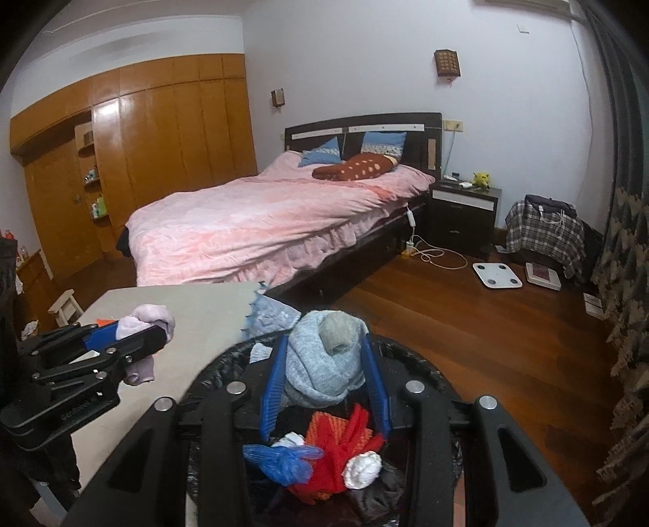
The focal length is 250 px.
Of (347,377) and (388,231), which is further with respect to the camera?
(388,231)

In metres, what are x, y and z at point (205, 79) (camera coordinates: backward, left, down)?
(-2.343, 1.661, -2.743)

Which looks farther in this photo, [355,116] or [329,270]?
[355,116]

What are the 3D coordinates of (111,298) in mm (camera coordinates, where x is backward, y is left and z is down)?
(-544, 640, 65)

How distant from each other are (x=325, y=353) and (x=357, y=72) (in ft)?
8.643

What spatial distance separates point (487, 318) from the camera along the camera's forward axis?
1.022m

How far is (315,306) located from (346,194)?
58.0cm

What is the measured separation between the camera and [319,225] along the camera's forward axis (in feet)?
3.506

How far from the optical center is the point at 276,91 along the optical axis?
2475mm

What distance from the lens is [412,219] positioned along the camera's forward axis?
61.44 inches

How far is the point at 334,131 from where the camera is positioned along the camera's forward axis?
2.265 metres

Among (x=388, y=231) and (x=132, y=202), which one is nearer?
(x=388, y=231)

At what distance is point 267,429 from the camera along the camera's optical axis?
6.5cm

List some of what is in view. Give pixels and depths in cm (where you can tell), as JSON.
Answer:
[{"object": "red net", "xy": [340, 442]}, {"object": "blue plastic bag", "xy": [283, 462], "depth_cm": 29.6}, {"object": "balled grey-blue sock", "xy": [320, 365], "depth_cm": 10.5}]

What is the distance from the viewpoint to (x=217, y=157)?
3027mm

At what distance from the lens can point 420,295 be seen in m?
1.250

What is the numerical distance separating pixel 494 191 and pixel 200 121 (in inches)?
137.88

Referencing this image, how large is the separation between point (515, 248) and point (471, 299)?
634 mm
